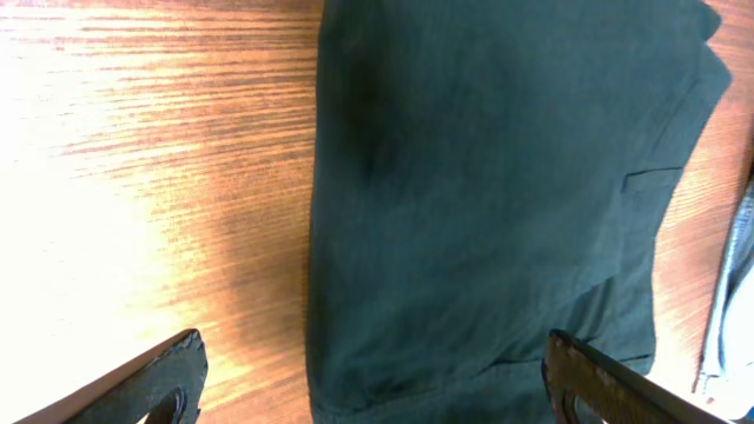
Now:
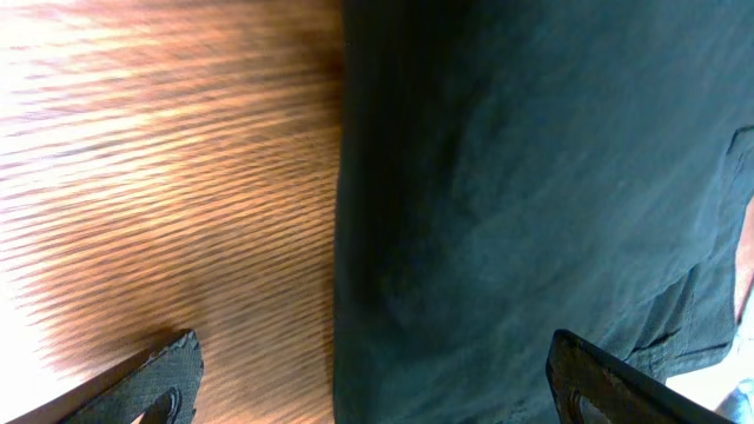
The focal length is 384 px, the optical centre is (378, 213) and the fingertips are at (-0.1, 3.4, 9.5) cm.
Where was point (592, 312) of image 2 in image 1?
[509, 307]
